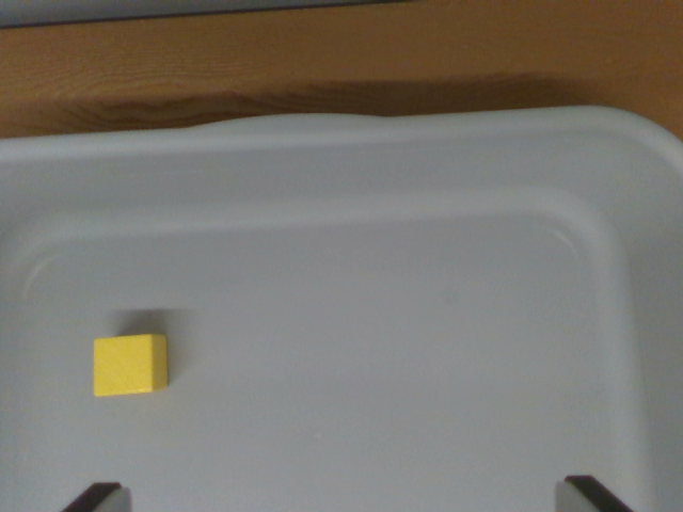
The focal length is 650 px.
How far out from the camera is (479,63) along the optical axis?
58.1 cm

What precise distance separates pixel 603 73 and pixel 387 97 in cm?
19.1

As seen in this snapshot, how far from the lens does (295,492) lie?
533mm

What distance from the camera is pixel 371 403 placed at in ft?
1.772

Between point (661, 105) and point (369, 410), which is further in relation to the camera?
point (661, 105)

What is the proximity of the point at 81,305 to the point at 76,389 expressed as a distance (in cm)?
6.9

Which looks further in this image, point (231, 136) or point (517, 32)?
point (517, 32)

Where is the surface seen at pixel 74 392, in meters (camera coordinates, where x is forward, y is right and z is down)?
(0.541, -0.223, 0.106)

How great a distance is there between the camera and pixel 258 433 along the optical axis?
21.15 inches

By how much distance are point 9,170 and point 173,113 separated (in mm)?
159

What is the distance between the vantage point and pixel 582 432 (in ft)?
1.767

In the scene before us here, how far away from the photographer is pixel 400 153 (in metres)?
0.473

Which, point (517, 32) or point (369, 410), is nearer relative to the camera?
point (369, 410)

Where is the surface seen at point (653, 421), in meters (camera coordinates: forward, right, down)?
(0.517, 0.242, 0.125)

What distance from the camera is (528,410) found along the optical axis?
1.773 feet

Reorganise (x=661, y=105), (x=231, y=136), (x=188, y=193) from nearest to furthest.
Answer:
(x=231, y=136), (x=188, y=193), (x=661, y=105)

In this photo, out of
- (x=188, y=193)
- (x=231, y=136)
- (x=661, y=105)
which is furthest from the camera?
(x=661, y=105)

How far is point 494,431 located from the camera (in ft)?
1.766

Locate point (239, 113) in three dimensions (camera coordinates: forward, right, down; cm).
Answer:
(57.7, -9.4, -13.2)

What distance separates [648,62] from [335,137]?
0.319 metres

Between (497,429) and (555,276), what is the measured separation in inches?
5.38

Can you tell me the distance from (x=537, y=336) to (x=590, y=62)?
248 millimetres

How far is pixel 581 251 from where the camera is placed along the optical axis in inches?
21.85
